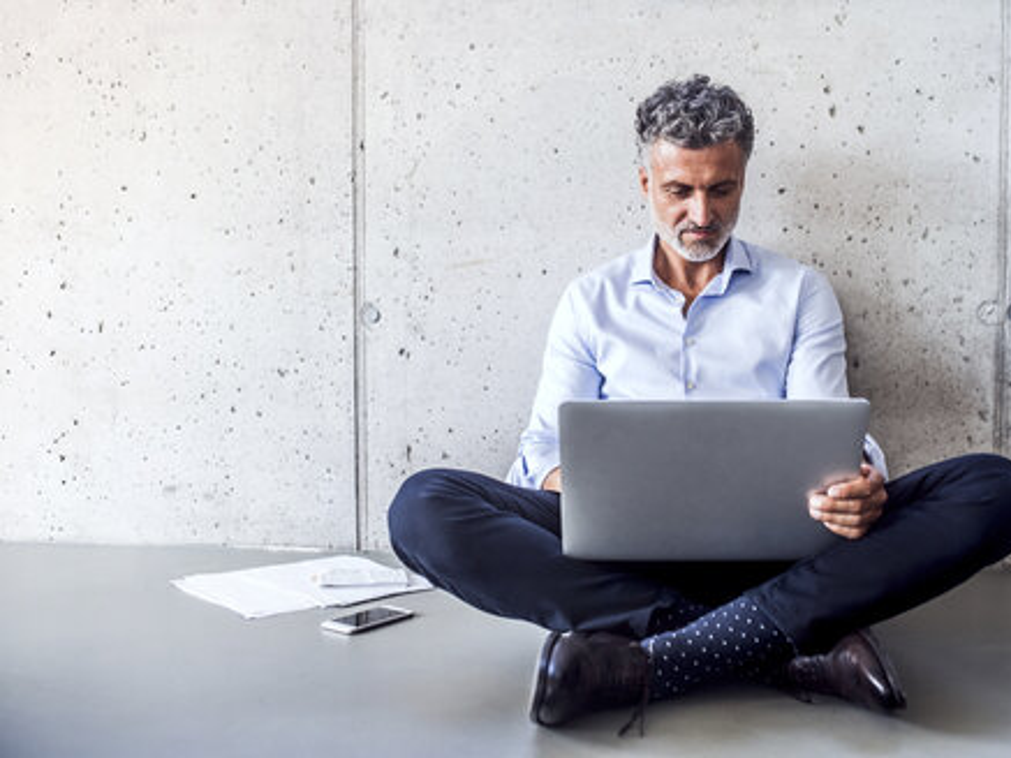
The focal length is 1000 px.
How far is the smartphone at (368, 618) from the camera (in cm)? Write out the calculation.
Edge pixels: (326, 630), (408, 609)
True span parallel to the image plane ≈ 18.1 cm
Span in the image = √((408 − 326)² + (630 − 609)²) = 85 px
Distance from the camera = focal length × true span / span in the image = 1000 × 18.1 / 85 = 212.9 cm
